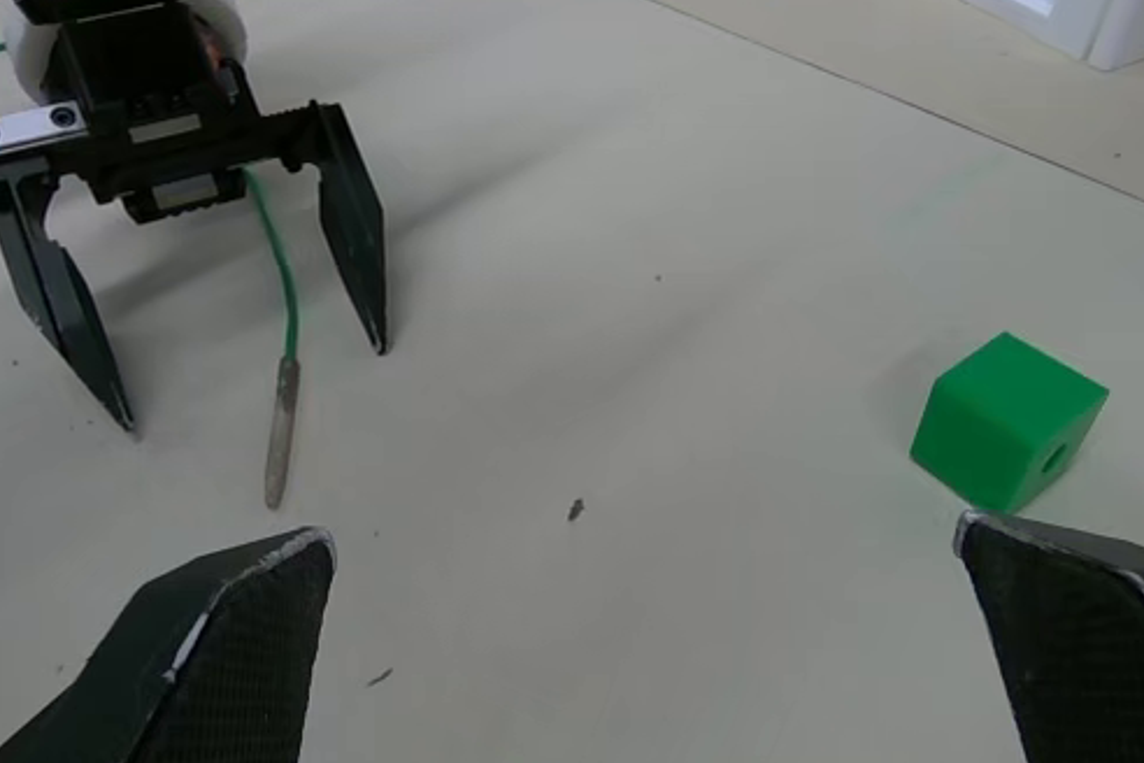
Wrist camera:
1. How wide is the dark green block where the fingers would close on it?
0.040 metres
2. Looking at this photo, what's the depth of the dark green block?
0.215 metres
